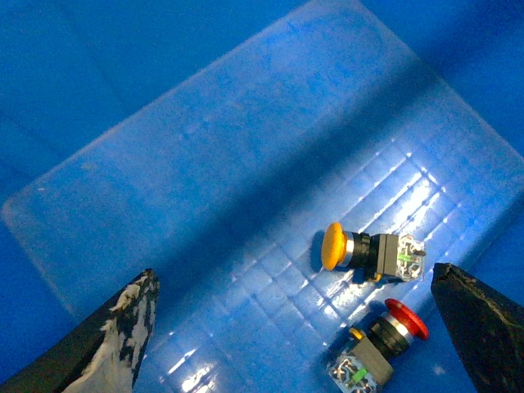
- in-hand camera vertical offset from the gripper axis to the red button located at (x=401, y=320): 0.12 m down
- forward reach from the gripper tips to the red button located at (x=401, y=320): 0.09 m
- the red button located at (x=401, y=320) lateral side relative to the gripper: Right
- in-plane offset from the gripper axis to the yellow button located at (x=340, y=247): 0.05 m right, 0.08 m down
